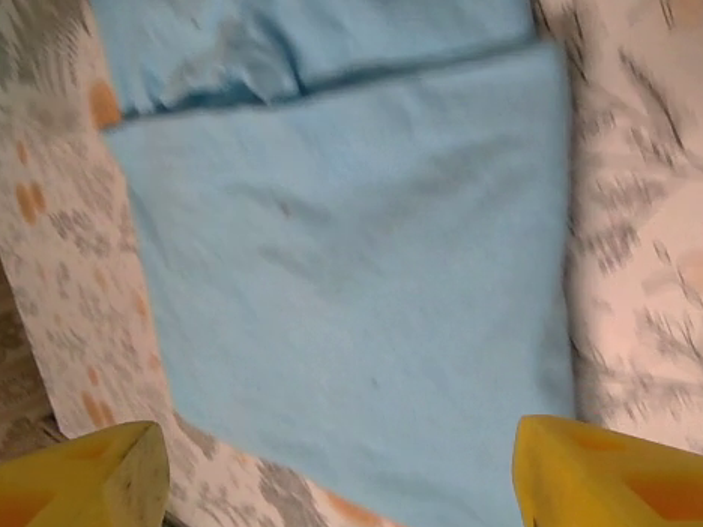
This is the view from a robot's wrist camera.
In the plane perpendicular to the gripper's axis, the tool must move to align with the blue cloth near column 344, row 155 by 0.4 centimeters right and 0.6 centimeters up.
Projected onto the approach axis, the distance from the fingertips to the blue cloth near column 344, row 155 comes to 12.6 centimeters.
